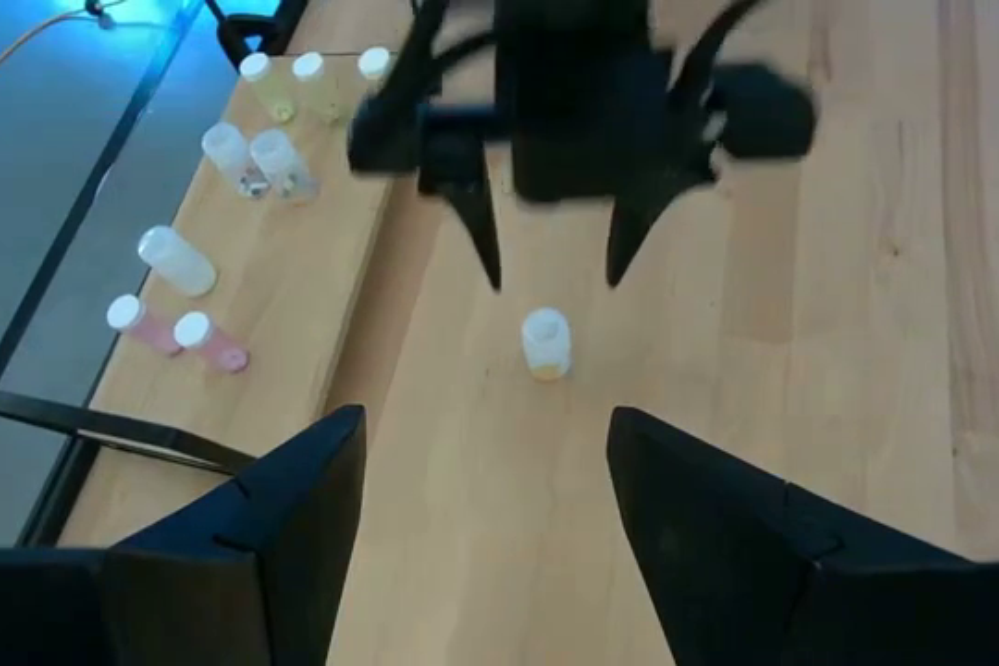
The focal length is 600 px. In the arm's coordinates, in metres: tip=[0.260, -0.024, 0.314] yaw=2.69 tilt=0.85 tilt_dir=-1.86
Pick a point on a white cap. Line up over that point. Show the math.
White cap: pixel (124, 313)
Spot straight below the gripper: (541, 597)
Gap right in the picture ≈ -0.281 m
Gap up in the picture ≈ 0.187 m
Picture right, in the arm's axes = (cos(yaw), sin(yaw)) = (cos(2.69), sin(2.69)) = (-0.900, 0.436)
Picture up, in the arm's axes = (-sin(yaw), cos(yaw)) = (-0.436, -0.900)
Move = gap right × picture right + gap up × picture up = -0.281 × (-0.900, 0.436) + 0.187 × (-0.436, -0.900) = (0.171, -0.291) m
New position = tip + move = (0.260, -0.024) + (0.171, -0.291) = (0.431, -0.315) m
Length of the move = √(0.171² + (-0.291)²) = 0.338 m
Lined up already (within 0.02 m)? 0.338 ≥ 0.02, so no
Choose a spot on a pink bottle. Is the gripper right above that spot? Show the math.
Pink bottle: pixel (198, 335)
Spot straight below the gripper: (541, 597)
Gap right in the picture ≈ -0.216 m
Gap up in the picture ≈ 0.162 m
Picture right, in the arm's axes = (cos(yaw), sin(yaw)) = (cos(2.69), sin(2.69)) = (-0.900, 0.436)
Picture up, in the arm's axes = (-sin(yaw), cos(yaw)) = (-0.436, -0.900)
Move = gap right × picture right + gap up × picture up = -0.216 × (-0.900, 0.436) + 0.162 × (-0.436, -0.900) = (0.124, -0.240) m
New position = tip + move = (0.260, -0.024) + (0.124, -0.240) = (0.384, -0.264) m
Length of the move = √(0.124² + (-0.240)²) = 0.270 m
Lined up (within 0.02 m)? 0.270 ≥ 0.02, so no
